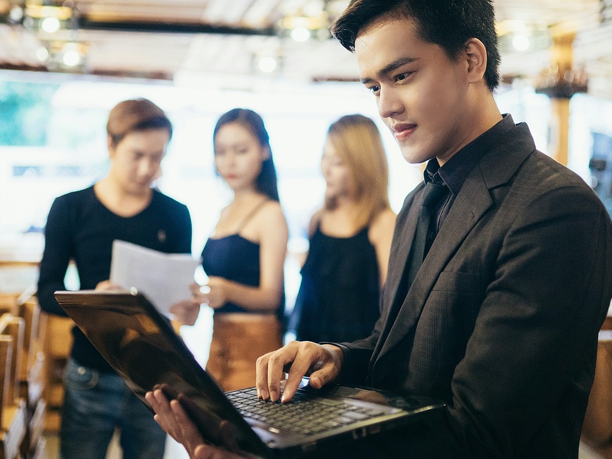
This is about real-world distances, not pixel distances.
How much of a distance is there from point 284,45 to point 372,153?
4.87 m

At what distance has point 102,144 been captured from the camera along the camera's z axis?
10.1 meters

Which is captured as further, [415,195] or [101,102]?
[101,102]

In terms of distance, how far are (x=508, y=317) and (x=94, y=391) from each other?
1.58 meters

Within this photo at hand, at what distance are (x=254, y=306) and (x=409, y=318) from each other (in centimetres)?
117

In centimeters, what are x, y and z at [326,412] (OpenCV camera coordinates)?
(3, 26, 95)

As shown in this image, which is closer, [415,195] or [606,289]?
[606,289]

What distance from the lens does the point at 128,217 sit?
2248mm

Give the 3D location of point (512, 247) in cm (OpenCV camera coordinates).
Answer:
(29, 3, 92)

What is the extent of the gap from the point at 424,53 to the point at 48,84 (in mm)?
9465

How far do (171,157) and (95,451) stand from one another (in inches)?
313

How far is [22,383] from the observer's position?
261cm

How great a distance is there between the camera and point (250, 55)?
818 cm

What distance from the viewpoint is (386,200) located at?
2.49 meters

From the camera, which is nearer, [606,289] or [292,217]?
[606,289]

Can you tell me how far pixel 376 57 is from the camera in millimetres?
1093

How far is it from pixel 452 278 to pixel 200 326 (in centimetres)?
657

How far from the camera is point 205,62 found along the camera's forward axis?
888 centimetres

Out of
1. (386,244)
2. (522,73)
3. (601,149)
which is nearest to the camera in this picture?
(386,244)

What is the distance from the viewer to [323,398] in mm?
1042

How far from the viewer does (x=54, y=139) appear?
384 inches

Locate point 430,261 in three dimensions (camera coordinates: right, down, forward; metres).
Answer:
(0.20, 0.05, 1.06)

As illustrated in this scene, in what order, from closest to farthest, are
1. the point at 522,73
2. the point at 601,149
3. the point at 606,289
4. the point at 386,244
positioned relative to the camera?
the point at 606,289, the point at 386,244, the point at 601,149, the point at 522,73
